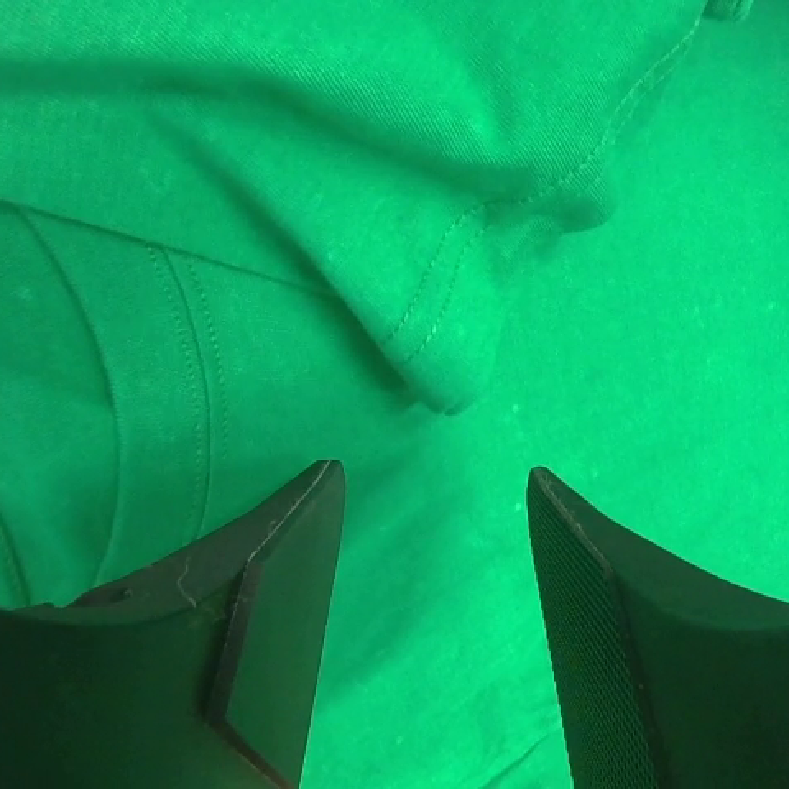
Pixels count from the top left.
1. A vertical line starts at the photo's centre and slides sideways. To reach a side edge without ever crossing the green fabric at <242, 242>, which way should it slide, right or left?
Right.
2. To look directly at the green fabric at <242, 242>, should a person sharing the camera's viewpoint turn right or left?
Left.
